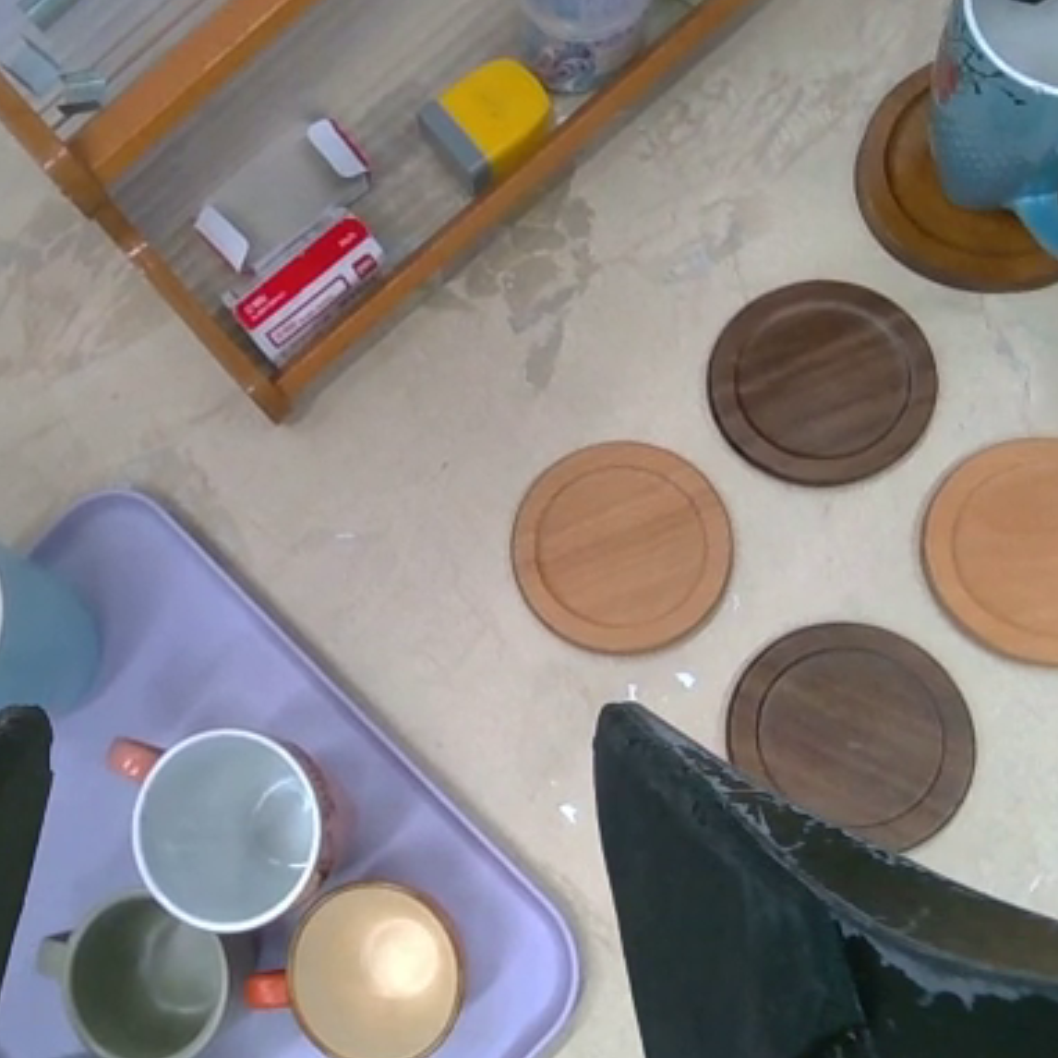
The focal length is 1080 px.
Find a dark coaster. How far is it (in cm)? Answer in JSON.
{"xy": [823, 372], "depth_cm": 44.6}
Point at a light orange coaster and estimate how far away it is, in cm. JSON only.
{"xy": [1051, 549], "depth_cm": 41.1}
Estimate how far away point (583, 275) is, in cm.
48.5
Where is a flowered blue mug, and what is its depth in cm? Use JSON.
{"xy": [1003, 109], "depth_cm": 36.5}
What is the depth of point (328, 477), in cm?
49.0
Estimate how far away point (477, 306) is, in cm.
49.3
